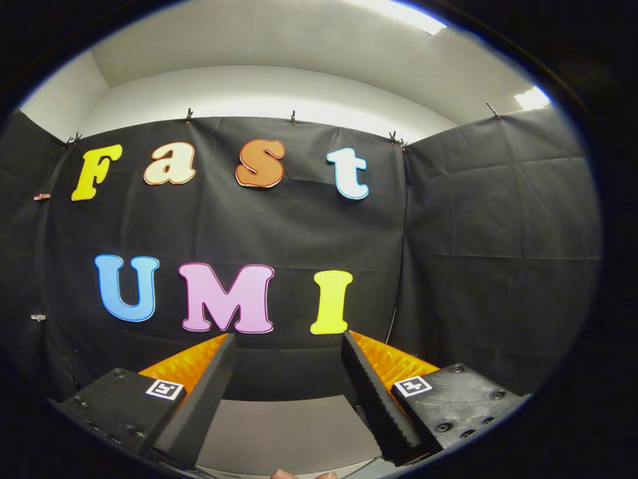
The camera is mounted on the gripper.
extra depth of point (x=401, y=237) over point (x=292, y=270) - 15.6 cm
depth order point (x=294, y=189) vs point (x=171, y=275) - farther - Point (x=294, y=189)
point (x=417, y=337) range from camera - 76.9 cm
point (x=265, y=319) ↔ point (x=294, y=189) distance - 58.2 cm
